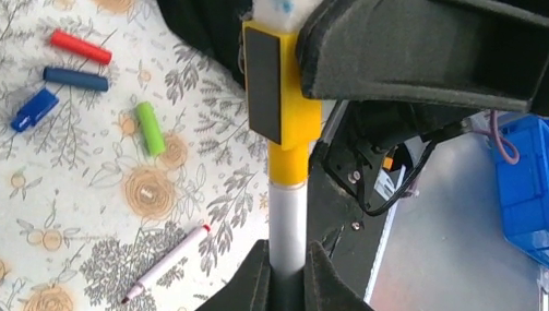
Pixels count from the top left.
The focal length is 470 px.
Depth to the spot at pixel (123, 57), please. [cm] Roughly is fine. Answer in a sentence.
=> Seen from the camera, the spot at pixel (123, 57) lies at a depth of 38 centimeters.
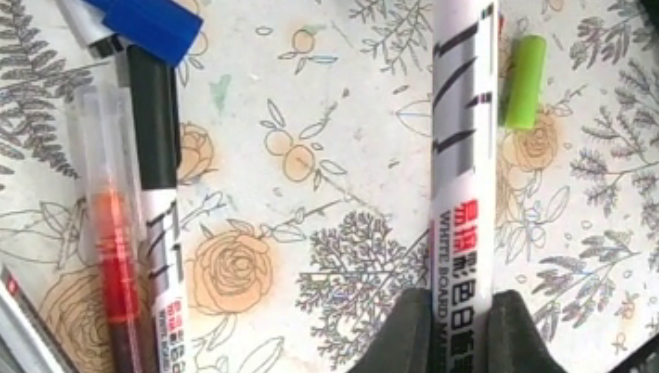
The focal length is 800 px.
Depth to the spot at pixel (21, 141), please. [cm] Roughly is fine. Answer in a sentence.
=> Seen from the camera, the spot at pixel (21, 141) lies at a depth of 23 centimeters.
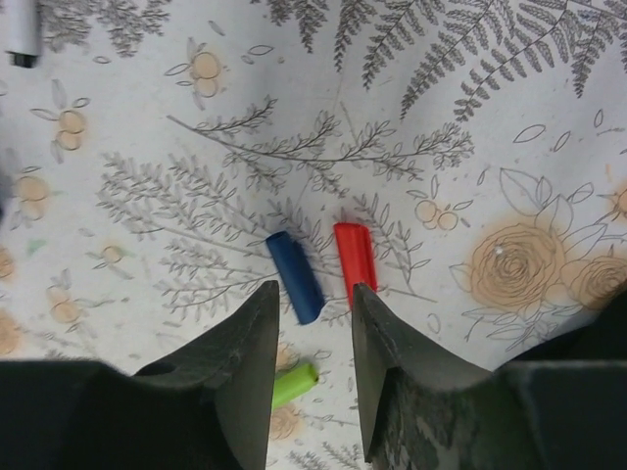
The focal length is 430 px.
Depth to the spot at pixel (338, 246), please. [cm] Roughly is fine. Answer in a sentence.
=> Seen from the camera, the spot at pixel (338, 246) lies at a depth of 18 centimeters.
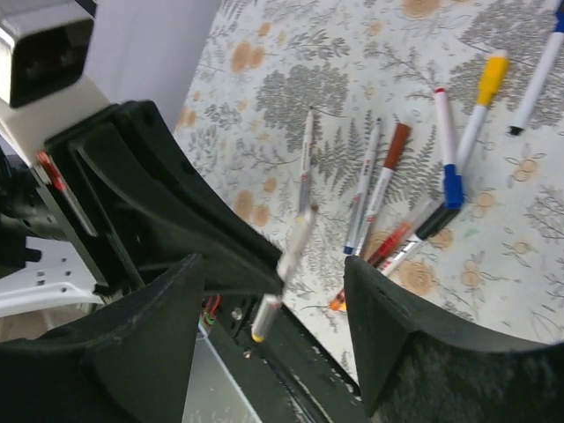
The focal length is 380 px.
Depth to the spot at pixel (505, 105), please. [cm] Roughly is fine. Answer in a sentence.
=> Seen from the camera, the spot at pixel (505, 105) lies at a depth of 29 centimeters.
